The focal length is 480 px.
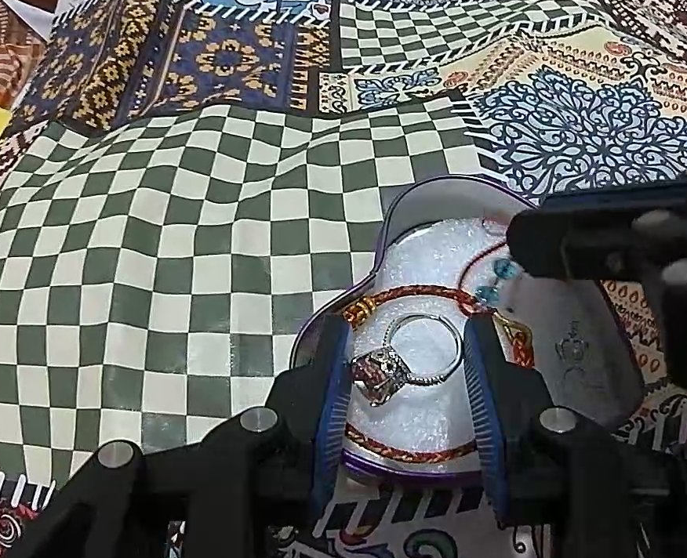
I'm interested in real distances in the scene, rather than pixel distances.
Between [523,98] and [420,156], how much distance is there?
0.066m

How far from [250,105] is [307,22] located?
12.2cm

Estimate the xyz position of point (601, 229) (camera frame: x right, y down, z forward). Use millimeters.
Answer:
(55, -10, 93)

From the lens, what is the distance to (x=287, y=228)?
0.597 ft

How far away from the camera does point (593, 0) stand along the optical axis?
28.1cm

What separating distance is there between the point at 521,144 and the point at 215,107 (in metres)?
0.153

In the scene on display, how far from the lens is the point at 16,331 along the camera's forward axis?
0.153 metres

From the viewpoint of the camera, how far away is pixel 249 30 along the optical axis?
302mm

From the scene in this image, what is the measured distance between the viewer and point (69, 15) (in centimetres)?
31.4

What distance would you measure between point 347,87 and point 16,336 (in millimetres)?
221

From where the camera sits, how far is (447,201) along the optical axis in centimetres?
15.7

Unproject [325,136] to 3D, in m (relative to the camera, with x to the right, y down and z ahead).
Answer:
(-0.009, -0.067, 0.221)

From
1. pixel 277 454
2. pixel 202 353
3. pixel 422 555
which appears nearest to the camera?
pixel 277 454

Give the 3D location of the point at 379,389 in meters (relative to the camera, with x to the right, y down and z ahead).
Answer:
(0.010, 0.032, 0.135)

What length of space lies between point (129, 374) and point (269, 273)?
0.062 m

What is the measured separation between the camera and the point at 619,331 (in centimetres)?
13.1

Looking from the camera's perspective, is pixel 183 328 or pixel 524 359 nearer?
pixel 524 359

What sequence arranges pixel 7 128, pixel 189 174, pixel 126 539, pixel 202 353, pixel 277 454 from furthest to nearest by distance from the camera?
1. pixel 7 128
2. pixel 189 174
3. pixel 202 353
4. pixel 277 454
5. pixel 126 539

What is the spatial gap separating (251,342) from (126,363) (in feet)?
0.145

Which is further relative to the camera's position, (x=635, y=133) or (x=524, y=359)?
(x=635, y=133)

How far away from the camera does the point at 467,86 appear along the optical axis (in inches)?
9.30

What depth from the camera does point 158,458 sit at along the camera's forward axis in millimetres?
79

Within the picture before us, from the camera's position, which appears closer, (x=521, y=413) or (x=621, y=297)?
(x=521, y=413)
